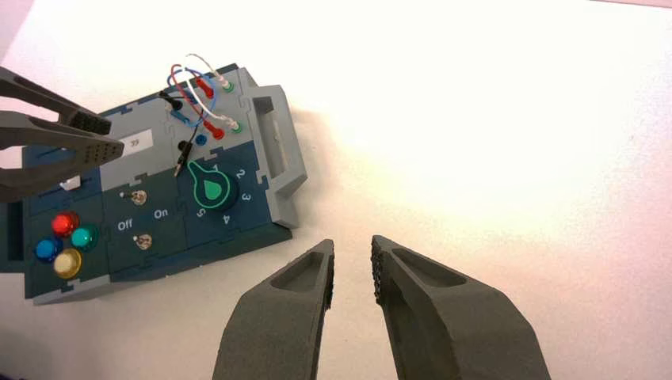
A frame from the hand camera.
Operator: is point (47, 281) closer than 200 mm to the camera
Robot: No.
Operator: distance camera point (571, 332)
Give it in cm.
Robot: Somewhere near 36.5 cm.
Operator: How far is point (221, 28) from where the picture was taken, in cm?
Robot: Point (221, 28) sits about 54.3 cm away.
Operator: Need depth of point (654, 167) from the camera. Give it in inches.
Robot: Around 15.4 in.
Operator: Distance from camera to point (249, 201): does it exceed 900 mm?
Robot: No.
